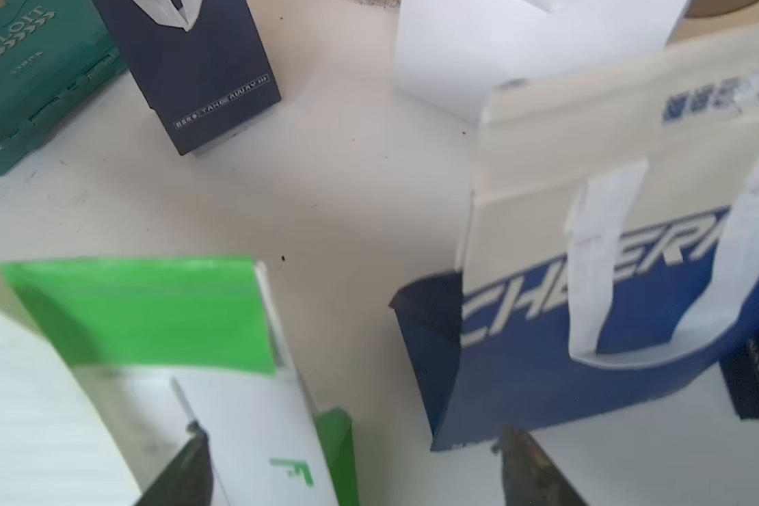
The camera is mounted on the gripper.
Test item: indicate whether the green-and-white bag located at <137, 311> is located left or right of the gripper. The green-and-white bag located at <137, 311> lies to the gripper's left.
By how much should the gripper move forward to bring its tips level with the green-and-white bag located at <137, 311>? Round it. In the gripper's forward direction, the gap from the tips to the green-and-white bag located at <137, 311> measures 0.04 meters.
